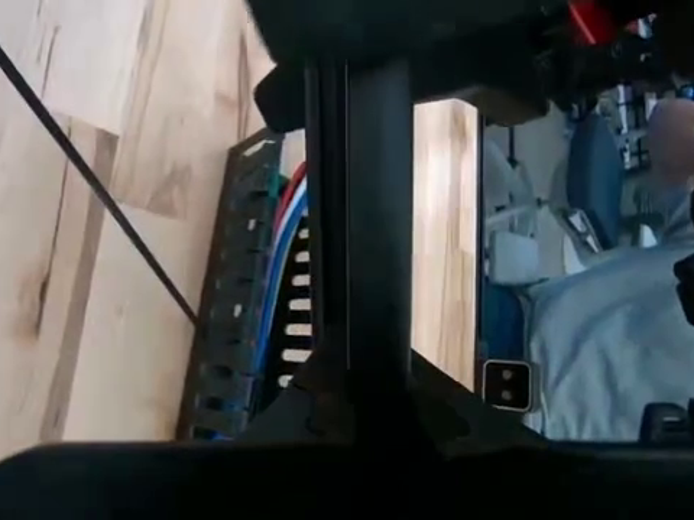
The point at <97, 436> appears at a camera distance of 202 millimetres.
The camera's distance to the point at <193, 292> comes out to 251 millimetres.
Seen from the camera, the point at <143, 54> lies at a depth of 249 millimetres.
